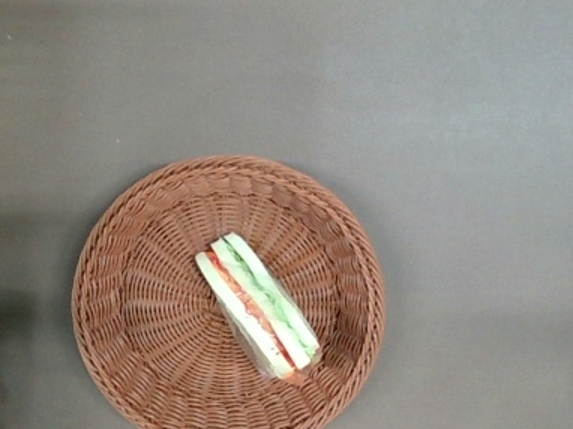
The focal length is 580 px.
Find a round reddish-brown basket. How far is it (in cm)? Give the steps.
Location: (140, 354)
Edge pixels: (71, 306), (384, 306)
Size in pixels = 384 - 71 = 313 px
Real size: about 29.2 cm
Distance from the camera = focal length * real size / size in pixels = 580 * 29.2 / 313 = 54.1 cm
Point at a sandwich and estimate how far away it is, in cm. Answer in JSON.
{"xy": [261, 306], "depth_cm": 50.2}
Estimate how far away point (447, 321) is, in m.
0.60
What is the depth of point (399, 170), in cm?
56.4
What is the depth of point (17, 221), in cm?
58.5
